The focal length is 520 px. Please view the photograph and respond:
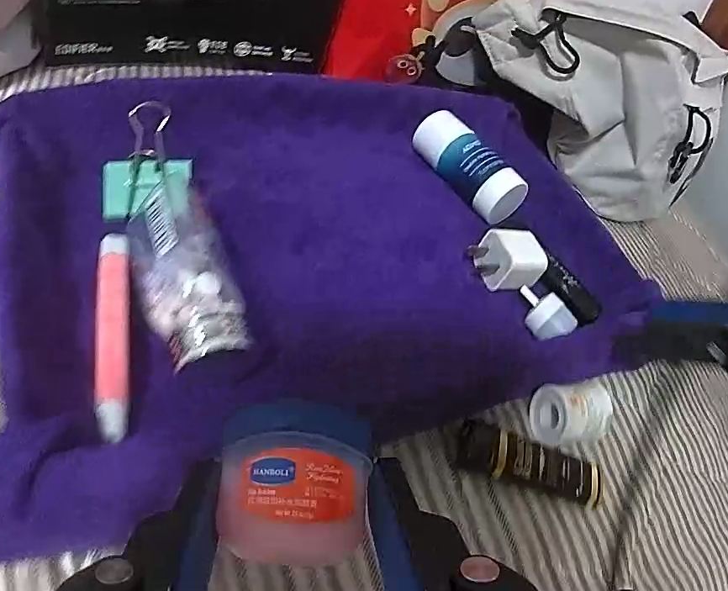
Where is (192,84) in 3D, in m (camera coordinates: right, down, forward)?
(-0.091, -0.119, 0.258)

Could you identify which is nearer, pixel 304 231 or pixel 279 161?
pixel 304 231

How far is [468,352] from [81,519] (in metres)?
0.18

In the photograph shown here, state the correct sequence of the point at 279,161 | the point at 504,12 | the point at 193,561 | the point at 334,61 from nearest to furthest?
the point at 193,561 < the point at 279,161 < the point at 504,12 < the point at 334,61

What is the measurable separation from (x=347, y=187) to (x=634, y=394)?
8.25 inches

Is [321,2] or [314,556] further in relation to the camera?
[321,2]

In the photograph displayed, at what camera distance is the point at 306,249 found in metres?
0.25

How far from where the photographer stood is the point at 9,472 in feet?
0.35

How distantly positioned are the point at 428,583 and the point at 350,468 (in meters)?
0.04

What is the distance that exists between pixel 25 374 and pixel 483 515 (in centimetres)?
18.0

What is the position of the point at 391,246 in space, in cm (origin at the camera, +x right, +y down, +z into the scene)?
(1.5, -2.6, 27.1)

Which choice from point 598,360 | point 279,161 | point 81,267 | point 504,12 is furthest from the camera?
point 504,12

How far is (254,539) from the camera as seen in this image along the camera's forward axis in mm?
98

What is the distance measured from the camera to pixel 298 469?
10.4 centimetres

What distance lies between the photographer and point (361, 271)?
25.1 cm

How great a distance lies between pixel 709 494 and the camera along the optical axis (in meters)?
0.25

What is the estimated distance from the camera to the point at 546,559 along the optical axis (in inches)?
7.51

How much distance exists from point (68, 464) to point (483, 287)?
222 millimetres

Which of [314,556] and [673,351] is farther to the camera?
[673,351]

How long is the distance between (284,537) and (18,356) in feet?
0.34

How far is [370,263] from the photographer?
25.7 centimetres

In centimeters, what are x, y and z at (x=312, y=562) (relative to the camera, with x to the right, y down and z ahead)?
(-1.0, 5.8, 10.2)

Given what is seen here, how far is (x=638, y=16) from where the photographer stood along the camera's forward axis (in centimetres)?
28.6
